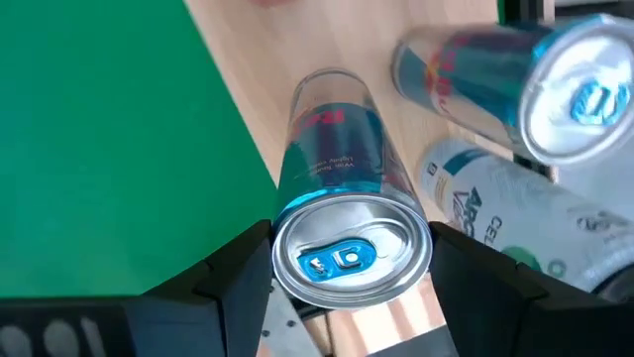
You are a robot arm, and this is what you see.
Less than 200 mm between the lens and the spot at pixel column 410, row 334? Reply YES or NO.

NO

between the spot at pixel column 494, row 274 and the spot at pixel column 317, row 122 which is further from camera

spot at pixel column 317, row 122

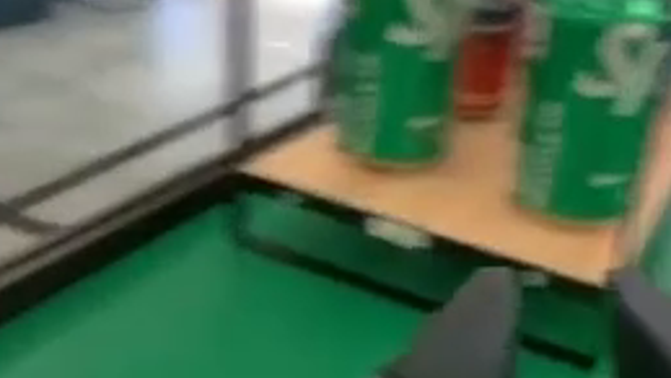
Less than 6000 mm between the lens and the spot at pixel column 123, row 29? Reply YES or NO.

YES

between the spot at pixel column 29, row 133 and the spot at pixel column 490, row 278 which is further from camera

spot at pixel column 29, row 133

